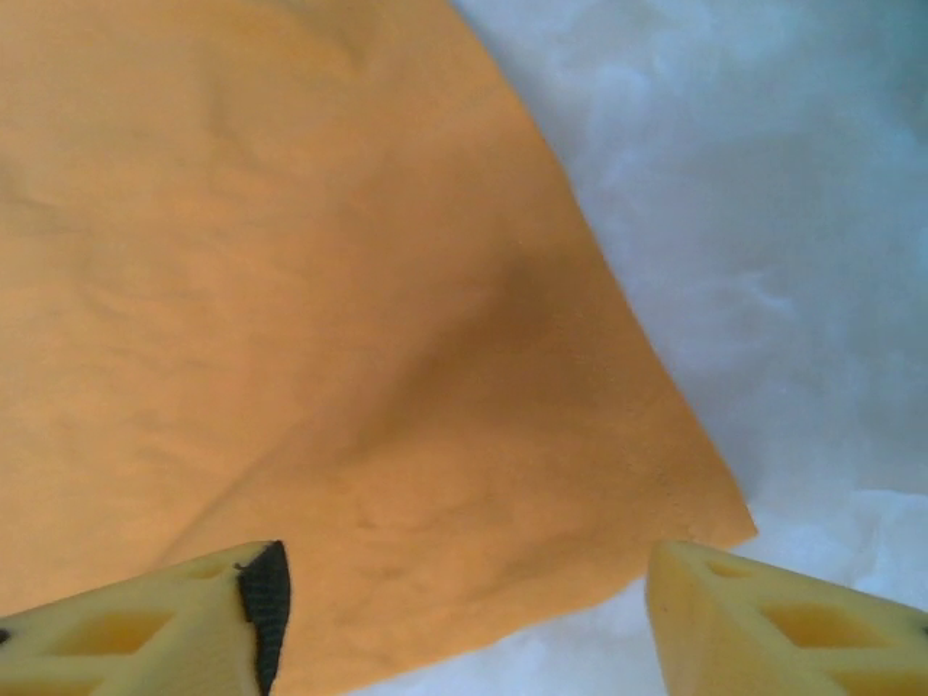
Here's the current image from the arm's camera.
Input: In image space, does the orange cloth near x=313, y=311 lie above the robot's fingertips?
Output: Yes.
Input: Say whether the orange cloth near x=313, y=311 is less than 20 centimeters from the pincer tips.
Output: Yes.
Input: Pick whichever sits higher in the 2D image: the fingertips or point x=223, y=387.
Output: Point x=223, y=387.
